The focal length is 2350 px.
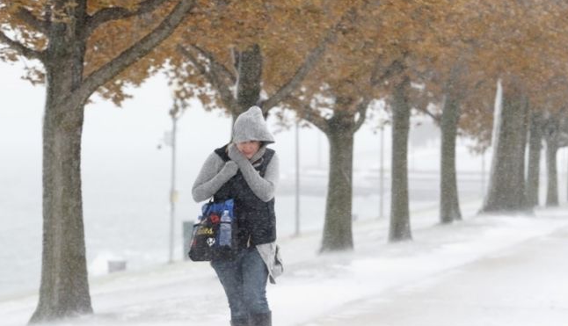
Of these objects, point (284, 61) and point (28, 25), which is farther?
point (284, 61)

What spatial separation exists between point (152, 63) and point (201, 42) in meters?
2.02

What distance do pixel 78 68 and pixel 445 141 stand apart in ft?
146

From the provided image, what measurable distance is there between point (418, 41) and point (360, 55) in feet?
8.17

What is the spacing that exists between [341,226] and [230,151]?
38.0 metres

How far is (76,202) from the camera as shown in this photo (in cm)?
3029

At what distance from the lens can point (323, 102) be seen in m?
53.9

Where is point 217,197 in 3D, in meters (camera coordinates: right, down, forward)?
(-0.48, 0.25, 17.07)

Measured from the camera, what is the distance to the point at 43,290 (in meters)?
30.5

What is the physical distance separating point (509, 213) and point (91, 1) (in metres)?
45.7

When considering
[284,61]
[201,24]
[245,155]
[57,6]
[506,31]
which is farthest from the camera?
[506,31]

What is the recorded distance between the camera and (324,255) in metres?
53.4

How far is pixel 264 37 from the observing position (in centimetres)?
3710

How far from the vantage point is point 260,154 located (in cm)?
1708

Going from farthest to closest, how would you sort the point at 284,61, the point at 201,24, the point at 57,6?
the point at 284,61 → the point at 201,24 → the point at 57,6

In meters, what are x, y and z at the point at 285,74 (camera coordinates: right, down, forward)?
(0.03, -1.89, 49.94)

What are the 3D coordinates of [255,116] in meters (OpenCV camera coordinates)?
(-0.21, -0.33, 16.86)

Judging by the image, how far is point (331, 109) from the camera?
53.4 metres

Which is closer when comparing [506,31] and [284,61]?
[284,61]

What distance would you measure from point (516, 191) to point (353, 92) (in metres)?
26.9

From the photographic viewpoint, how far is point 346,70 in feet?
159

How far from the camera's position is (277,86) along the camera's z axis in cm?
5157

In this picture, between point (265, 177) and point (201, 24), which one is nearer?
point (265, 177)
